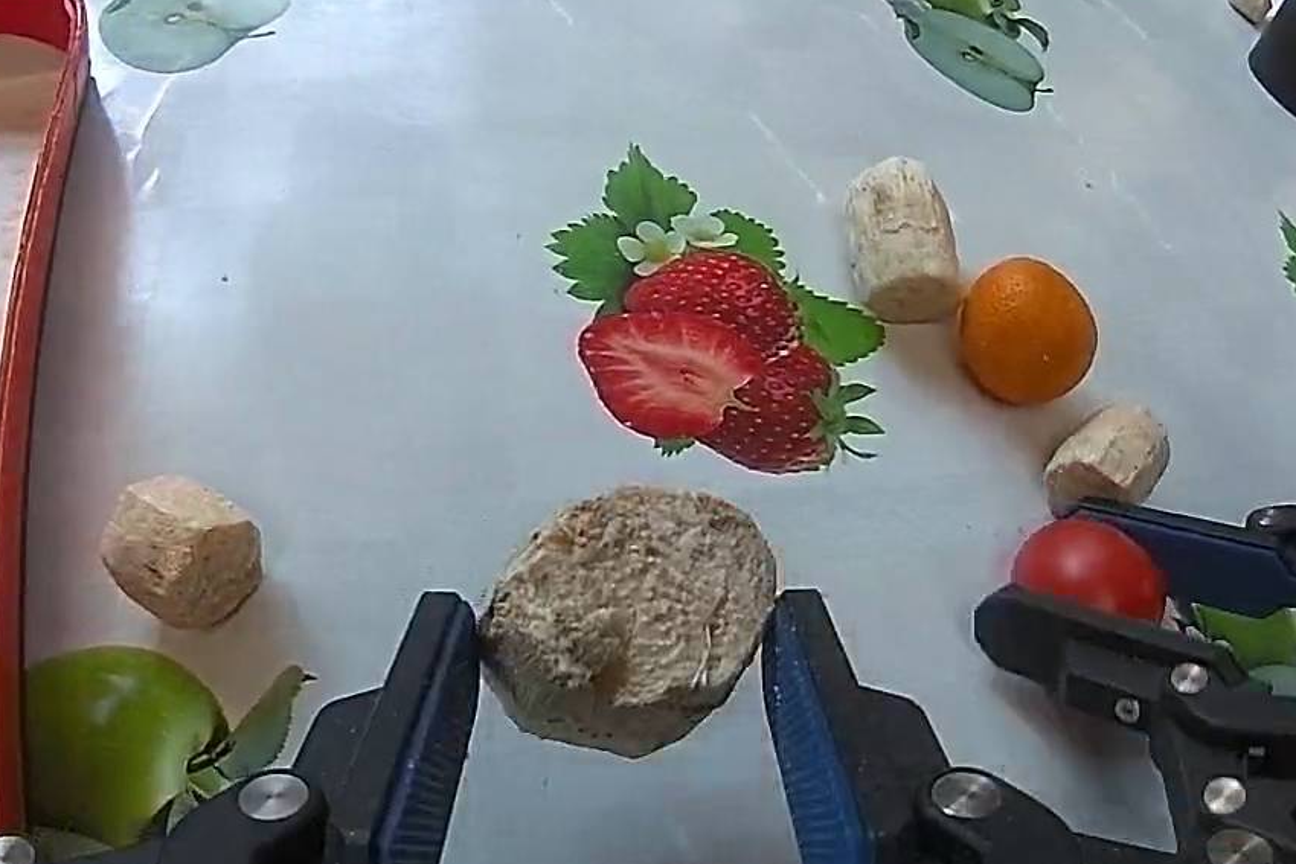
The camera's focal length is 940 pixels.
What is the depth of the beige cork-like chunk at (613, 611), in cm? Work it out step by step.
True size ≈ 3.2 cm
Edges: (500, 574), (752, 657)
Size in pixels = √((752 − 500)² + (657 − 574)²) = 265 px
Distance from the camera = focal length × true size ÷ size in pixels = 940 × 3.2 ÷ 265 = 11.4 cm
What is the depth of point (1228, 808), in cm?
10.1
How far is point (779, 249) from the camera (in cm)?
23.2
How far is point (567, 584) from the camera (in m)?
0.11
